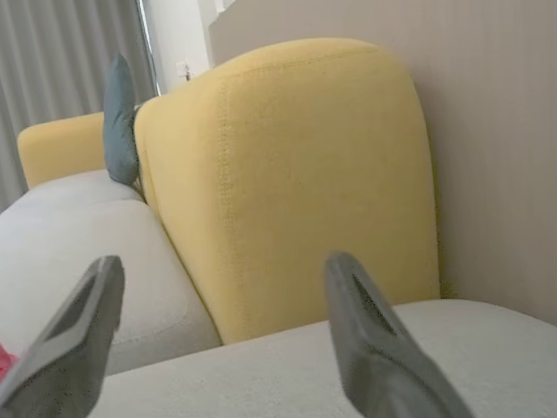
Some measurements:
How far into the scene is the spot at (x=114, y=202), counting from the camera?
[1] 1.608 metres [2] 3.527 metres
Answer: [1] 1.608 metres
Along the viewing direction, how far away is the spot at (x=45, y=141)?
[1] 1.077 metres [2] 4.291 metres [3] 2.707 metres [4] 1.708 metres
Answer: [3] 2.707 metres
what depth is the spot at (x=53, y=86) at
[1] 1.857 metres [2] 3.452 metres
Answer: [2] 3.452 metres
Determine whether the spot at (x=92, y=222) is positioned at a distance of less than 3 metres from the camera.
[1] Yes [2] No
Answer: [1] Yes
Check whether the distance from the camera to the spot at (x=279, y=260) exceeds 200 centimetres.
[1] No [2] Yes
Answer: [1] No
